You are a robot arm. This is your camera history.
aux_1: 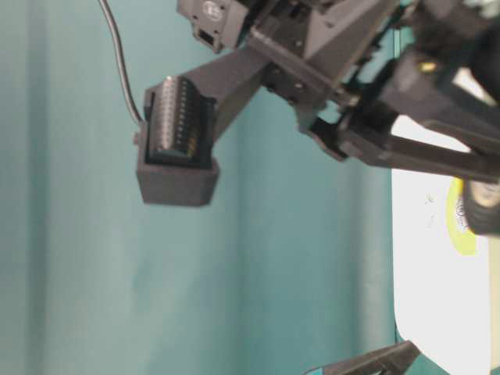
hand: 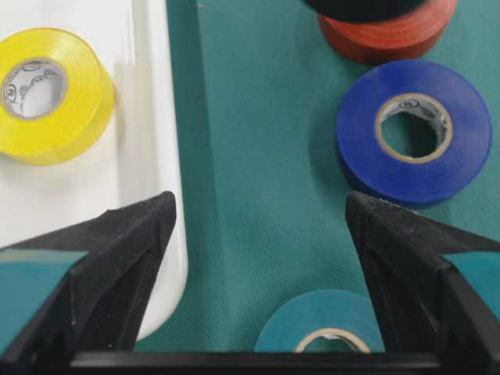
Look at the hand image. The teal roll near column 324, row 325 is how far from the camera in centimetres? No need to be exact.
22 cm
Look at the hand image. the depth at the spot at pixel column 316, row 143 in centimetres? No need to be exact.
27 cm
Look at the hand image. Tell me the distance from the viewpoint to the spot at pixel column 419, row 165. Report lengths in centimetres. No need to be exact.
24 cm
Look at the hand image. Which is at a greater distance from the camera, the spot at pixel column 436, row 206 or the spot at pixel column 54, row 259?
the spot at pixel column 436, row 206
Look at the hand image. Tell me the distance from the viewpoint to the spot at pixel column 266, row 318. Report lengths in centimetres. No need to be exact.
24 cm
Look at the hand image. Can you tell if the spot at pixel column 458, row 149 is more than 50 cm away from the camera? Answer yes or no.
no
